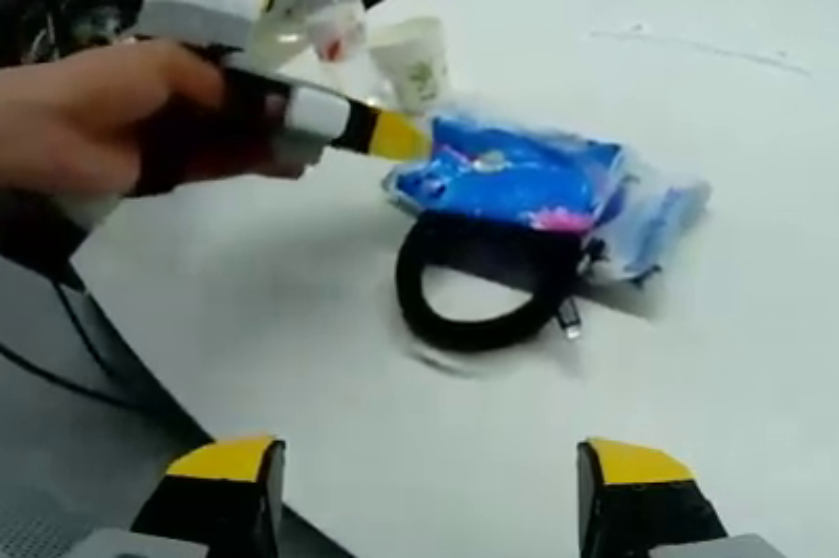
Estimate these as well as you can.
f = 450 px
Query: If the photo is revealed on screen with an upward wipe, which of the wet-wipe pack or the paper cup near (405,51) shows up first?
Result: The wet-wipe pack
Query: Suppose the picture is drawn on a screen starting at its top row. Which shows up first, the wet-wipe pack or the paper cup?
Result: The paper cup
